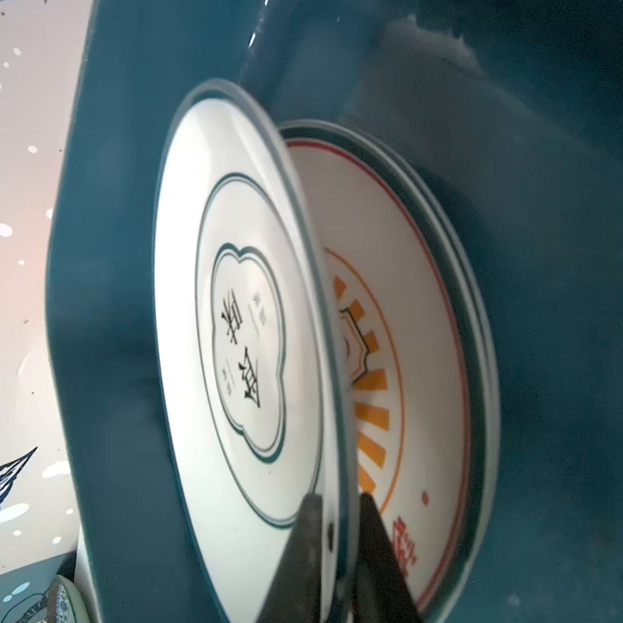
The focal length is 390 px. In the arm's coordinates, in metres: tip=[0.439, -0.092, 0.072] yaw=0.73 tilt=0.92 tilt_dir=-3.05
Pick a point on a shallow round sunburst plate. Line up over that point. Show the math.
Shallow round sunburst plate: at (407, 443)
Spot straight below the gripper: (393, 481)
Offset right in the image ~ 0.005 m
Offset up in the image ~ 0.012 m
Image right, in the arm's axes = (cos(yaw), sin(yaw)) = (cos(0.73), sin(0.73)) = (0.745, 0.667)
Image up, in the arm's axes = (-sin(yaw), cos(yaw)) = (-0.667, 0.745)
Move = offset right * image right + offset up * image up = 0.005 * (0.745, 0.667) + 0.012 * (-0.667, 0.745) = (-0.004, 0.012) m
Target = tip + move = (0.439, -0.092) + (-0.004, 0.012) = (0.435, -0.080) m
Length of the move = sqrt((-0.004)**2 + 0.012**2) = 0.013 m
Lined up before the move (within 0.02 m)? 0.013 < 0.02, so yes
